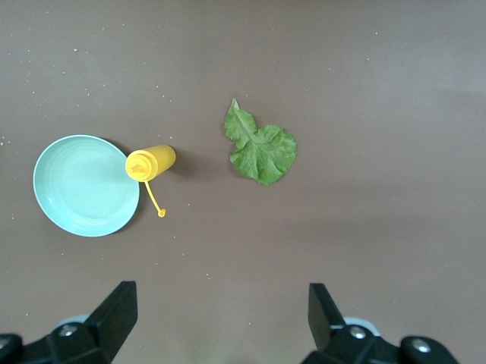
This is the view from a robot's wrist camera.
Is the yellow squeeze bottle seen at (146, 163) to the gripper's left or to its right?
left
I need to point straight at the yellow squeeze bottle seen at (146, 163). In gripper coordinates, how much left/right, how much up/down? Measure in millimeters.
left 129 millimeters, up 58 millimeters
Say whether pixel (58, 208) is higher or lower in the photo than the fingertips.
higher
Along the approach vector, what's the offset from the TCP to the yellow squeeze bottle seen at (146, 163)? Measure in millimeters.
267 millimeters
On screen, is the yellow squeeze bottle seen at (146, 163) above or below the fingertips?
above
